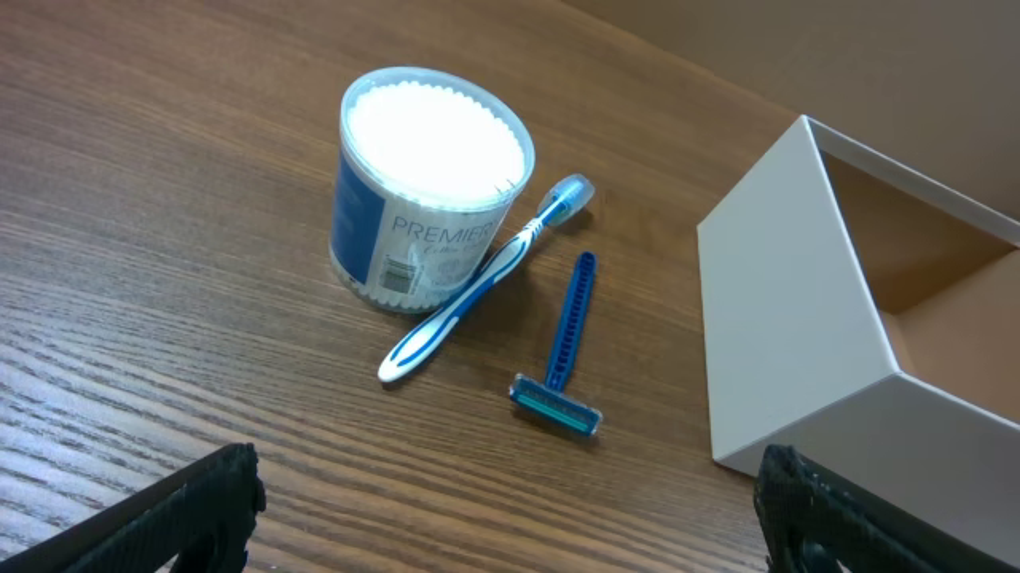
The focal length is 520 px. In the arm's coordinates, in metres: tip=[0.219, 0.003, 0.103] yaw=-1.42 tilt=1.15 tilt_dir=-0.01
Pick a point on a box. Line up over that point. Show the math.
Box: pixel (877, 382)
Where the gripper would land: below the picture
Offset right in the picture ≈ 0.155 m
Offset up in the picture ≈ 0.058 m
Picture right, in the arm's axes = (cos(yaw), sin(yaw)) = (cos(-1.42), sin(-1.42)) = (0.150, -0.989)
Picture up, in the arm's axes = (-sin(yaw), cos(yaw)) = (0.989, 0.150)
Move = offset right · picture right + offset up · picture up = 0.155 · (0.150, -0.989) + 0.058 · (0.989, 0.150) = (0.081, -0.145) m
New position = tip + move = (0.219, 0.003) + (0.081, -0.145) = (0.300, -0.142) m
Length of the move = √(0.081² + (-0.145)²) = 0.166 m
Lined up to begin with (within 0.02 m)? 0.166 ≥ 0.02, so no
